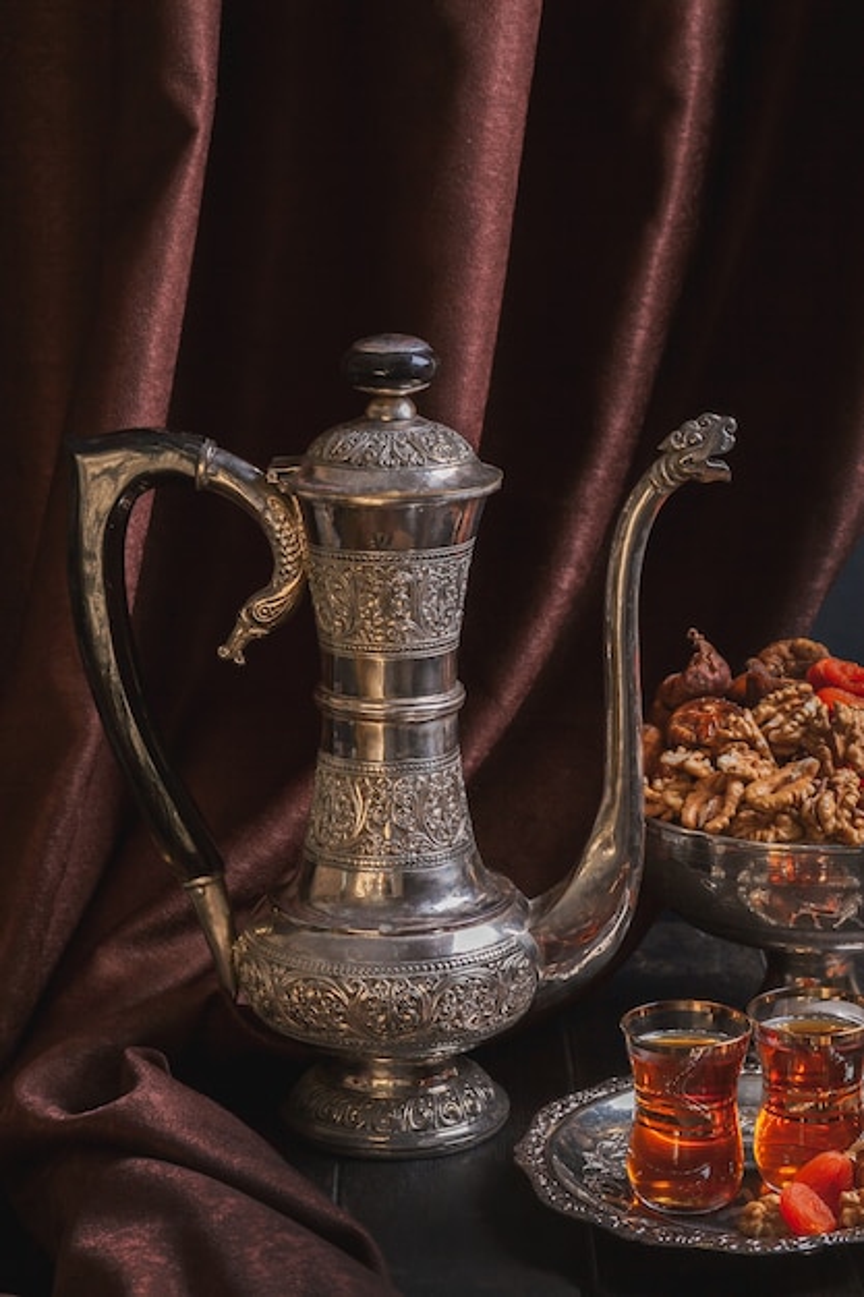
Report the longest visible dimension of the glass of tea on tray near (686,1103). It measures roughly 0.09 m.
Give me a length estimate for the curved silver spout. About 0.26 m, I think.
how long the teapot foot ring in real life Roughly 0.10 m at its longest.
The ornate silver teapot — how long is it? I make the ornate silver teapot about 0.34 m.
